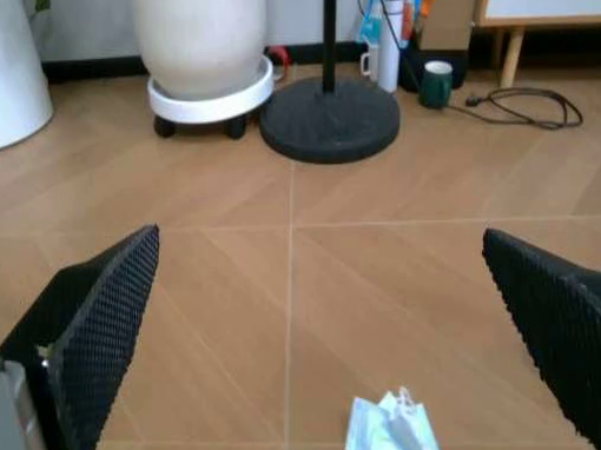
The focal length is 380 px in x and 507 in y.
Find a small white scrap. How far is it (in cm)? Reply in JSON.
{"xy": [390, 434], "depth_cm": 50.5}
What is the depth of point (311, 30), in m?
1.489
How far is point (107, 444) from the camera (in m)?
0.553
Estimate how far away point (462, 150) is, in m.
1.028
